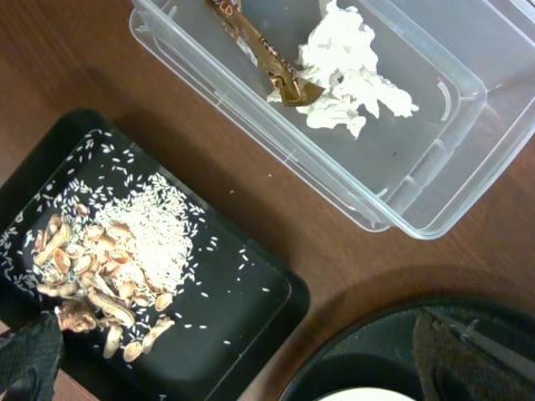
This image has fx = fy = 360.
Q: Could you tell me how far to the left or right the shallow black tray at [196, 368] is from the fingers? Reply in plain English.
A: 42 mm to the left to line up with the shallow black tray at [196, 368].
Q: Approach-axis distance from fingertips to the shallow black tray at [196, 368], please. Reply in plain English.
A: Approximately 168 mm.
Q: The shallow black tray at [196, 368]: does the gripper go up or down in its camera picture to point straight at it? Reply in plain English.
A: Go down to aim at the shallow black tray at [196, 368].
